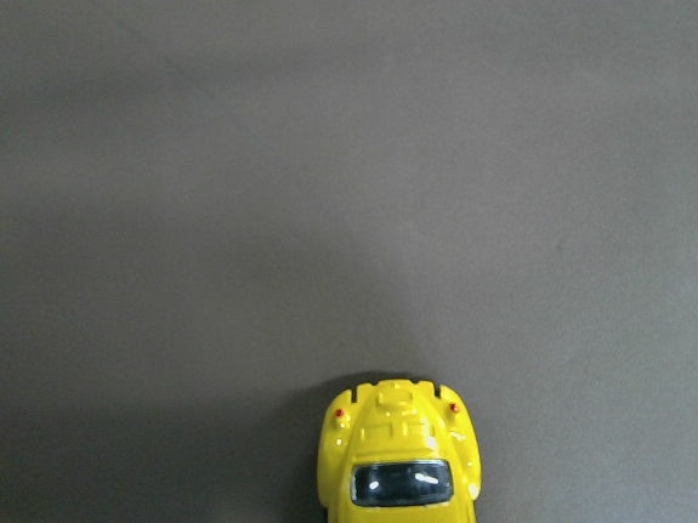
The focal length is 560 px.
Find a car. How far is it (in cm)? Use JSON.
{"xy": [397, 445], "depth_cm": 15.1}
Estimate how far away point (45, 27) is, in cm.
16.4
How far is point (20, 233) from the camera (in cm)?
16.9
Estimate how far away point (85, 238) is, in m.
0.170
